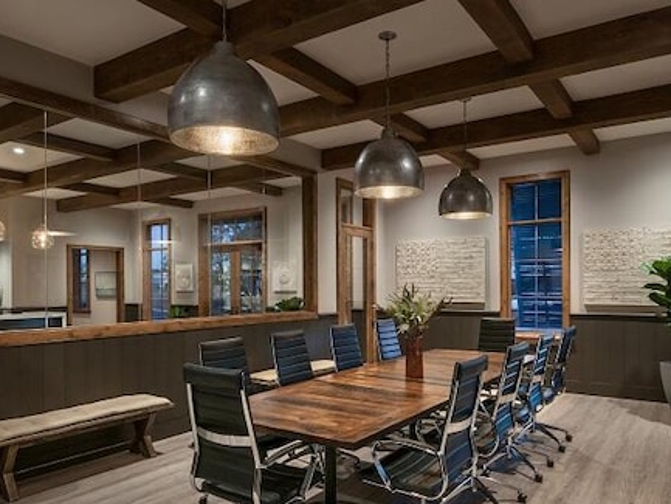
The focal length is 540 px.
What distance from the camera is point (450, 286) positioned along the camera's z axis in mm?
7722

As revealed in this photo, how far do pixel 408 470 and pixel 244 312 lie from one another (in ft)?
12.3

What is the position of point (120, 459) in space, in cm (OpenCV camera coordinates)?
(-170, 165, 424)

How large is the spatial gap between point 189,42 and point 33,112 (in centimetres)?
137

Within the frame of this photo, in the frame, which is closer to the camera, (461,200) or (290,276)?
(461,200)

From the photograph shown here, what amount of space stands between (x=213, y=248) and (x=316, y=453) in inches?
149

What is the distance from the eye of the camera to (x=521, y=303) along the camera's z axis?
7.33 meters

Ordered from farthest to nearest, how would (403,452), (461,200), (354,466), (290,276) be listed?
(290,276) > (461,200) > (354,466) > (403,452)

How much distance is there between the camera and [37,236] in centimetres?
425

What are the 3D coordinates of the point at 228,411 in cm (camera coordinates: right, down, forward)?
(-46, 69, 230)

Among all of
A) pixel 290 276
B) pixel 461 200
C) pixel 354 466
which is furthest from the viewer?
pixel 290 276

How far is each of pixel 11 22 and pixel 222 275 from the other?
3.04m

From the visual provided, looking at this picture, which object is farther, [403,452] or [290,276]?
[290,276]

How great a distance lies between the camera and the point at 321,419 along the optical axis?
2.61 m

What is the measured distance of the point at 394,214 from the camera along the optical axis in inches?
326

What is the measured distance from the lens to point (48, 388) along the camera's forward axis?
13.1ft

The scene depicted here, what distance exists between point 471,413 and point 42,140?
3746 millimetres

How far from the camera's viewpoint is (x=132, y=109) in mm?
4769

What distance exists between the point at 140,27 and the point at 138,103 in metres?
1.15

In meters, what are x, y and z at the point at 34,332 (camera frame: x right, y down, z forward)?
(-2.18, 0.59, 3.93)

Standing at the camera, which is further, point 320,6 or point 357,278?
point 357,278

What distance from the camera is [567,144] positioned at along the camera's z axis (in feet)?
22.8

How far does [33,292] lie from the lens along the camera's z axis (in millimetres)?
4188
